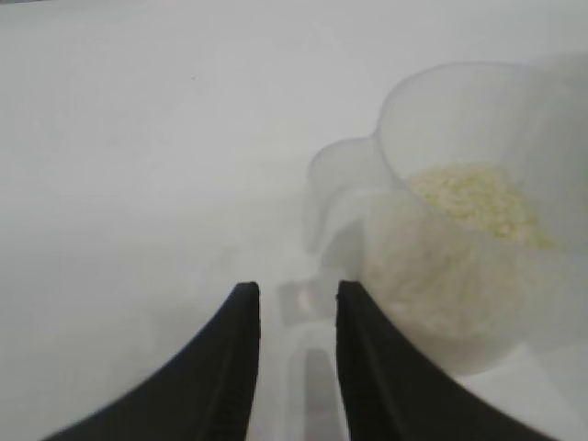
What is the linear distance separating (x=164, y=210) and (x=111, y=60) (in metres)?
0.13

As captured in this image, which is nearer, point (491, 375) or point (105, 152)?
point (491, 375)

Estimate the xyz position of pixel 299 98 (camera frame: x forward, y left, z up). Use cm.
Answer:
(26.9, 0.0, 6.2)

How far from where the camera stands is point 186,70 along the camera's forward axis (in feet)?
0.93

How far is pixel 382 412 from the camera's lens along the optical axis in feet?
0.23

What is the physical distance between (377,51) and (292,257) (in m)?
0.17

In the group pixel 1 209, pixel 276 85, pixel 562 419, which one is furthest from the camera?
pixel 276 85

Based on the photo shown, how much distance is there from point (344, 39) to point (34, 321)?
242mm

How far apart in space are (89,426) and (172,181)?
0.17 m

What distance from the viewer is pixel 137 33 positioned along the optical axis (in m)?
0.31

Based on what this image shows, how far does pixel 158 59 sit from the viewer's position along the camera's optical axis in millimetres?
290

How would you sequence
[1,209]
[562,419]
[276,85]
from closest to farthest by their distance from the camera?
[562,419] < [1,209] < [276,85]

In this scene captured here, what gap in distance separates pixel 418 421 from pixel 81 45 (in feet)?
1.00

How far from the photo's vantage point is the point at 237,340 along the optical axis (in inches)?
3.57

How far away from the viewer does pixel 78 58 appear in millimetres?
287

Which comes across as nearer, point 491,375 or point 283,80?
point 491,375

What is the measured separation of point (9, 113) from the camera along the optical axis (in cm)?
25.2

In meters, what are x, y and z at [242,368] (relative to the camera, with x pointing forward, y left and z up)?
(0.091, 0.011, -0.031)

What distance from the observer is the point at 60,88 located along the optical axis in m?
0.27

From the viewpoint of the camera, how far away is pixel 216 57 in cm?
29.4

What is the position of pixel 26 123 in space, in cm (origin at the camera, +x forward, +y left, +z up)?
(24.8, 14.2, 4.4)

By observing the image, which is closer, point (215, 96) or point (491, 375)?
point (491, 375)

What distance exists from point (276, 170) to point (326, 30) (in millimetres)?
140
